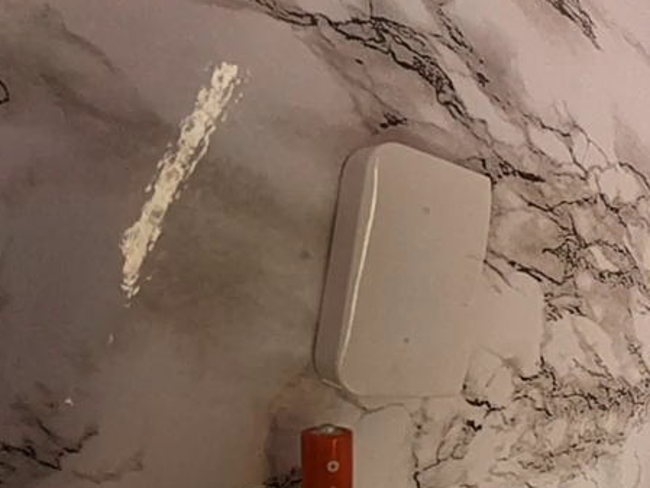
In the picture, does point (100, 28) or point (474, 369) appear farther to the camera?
point (474, 369)

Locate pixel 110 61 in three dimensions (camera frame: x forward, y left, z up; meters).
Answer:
(0.083, 0.040, 0.035)

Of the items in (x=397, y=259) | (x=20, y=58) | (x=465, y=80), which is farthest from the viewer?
(x=465, y=80)

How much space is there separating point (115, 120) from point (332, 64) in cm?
4.9

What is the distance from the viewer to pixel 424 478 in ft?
0.388

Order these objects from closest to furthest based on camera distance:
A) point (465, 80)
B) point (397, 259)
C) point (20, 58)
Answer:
point (20, 58)
point (397, 259)
point (465, 80)

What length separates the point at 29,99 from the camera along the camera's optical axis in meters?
0.076

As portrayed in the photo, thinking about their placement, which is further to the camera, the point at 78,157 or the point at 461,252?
the point at 461,252

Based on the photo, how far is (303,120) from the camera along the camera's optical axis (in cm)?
10.2

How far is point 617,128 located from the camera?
0.166 metres

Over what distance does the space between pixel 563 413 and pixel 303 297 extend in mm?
109

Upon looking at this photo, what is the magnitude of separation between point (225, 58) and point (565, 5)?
13.3 centimetres

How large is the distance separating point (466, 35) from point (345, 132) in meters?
0.053

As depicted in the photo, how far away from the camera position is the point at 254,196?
0.097 m

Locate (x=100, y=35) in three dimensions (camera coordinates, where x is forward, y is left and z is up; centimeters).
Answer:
(8.2, 4.3, 4.1)

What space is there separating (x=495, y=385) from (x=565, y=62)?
0.111m

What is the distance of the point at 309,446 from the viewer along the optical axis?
0.083 metres

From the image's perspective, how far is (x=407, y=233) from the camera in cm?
10.3

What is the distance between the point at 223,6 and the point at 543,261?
114mm

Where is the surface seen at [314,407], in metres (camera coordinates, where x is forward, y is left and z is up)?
(0.103, 0.002, -0.036)

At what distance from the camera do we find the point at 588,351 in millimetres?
154

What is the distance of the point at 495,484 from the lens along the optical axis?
13.2 centimetres

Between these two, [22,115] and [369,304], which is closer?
[22,115]
